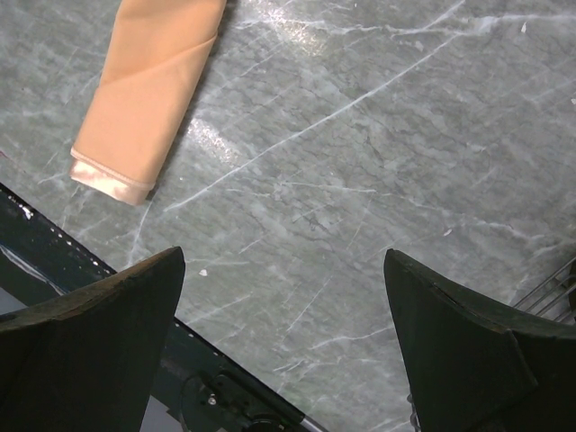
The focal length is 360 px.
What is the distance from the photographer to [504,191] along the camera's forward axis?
0.330m

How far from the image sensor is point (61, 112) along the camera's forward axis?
14.66 inches

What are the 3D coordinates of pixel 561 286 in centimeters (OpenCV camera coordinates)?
(26.3, 7.2, 34.5)

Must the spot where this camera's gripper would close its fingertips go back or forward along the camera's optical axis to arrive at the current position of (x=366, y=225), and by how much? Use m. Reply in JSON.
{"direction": "forward", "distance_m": 0.208}

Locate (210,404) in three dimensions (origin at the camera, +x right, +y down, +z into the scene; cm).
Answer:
(-10.7, 23.9, 44.1)

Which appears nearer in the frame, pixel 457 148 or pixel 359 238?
pixel 457 148

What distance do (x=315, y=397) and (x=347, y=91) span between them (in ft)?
1.147

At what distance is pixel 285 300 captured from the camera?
0.394 meters

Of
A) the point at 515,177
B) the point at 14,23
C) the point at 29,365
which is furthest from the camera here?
the point at 14,23

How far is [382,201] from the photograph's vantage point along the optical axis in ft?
1.144

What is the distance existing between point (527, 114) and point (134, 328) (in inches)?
13.69

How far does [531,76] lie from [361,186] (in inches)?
6.80

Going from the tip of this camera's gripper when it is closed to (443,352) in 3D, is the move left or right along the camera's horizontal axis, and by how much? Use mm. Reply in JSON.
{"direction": "right", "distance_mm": 44}

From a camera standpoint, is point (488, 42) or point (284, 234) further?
point (284, 234)

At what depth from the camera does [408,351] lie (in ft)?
0.397

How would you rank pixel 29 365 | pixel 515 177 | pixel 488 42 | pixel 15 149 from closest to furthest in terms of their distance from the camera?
pixel 29 365, pixel 488 42, pixel 515 177, pixel 15 149

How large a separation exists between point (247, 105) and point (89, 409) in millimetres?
300

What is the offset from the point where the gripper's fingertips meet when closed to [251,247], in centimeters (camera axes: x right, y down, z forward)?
(-4.1, 1.7, 23.3)

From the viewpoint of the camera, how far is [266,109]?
1.118ft

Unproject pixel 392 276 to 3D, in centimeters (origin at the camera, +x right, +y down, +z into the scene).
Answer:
(3.9, 2.5, 14.0)

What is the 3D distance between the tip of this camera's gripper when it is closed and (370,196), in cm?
21.8

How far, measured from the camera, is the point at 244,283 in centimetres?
39.6

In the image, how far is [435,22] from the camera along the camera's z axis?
0.987 feet

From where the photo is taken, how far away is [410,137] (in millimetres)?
329

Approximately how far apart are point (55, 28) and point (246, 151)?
0.742ft

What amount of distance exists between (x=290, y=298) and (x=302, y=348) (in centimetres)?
6.6
